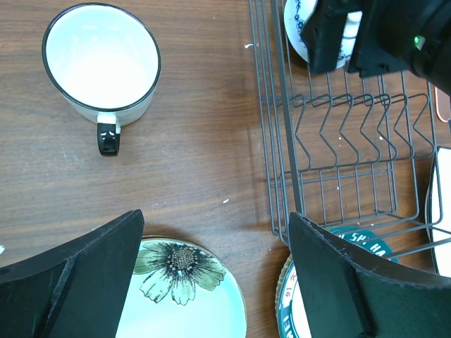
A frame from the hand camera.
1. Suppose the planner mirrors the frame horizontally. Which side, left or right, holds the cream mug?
right
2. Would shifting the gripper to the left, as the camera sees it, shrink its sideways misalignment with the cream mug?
yes
